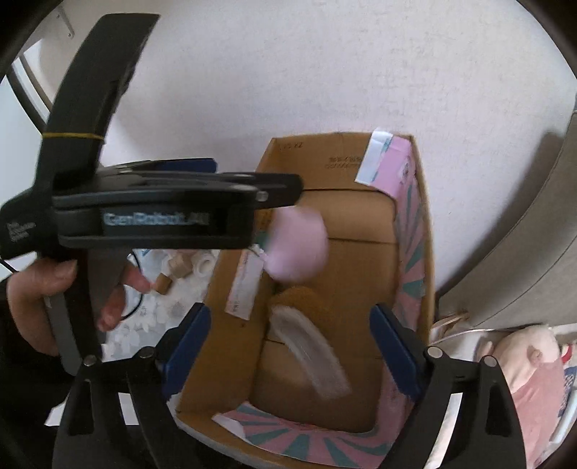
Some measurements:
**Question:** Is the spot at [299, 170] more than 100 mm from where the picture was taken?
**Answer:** Yes

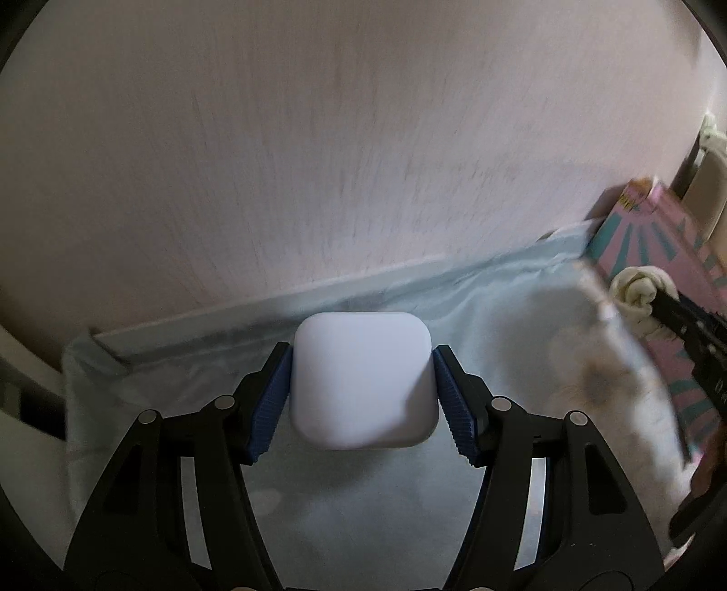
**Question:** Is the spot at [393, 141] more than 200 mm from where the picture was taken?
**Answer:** No

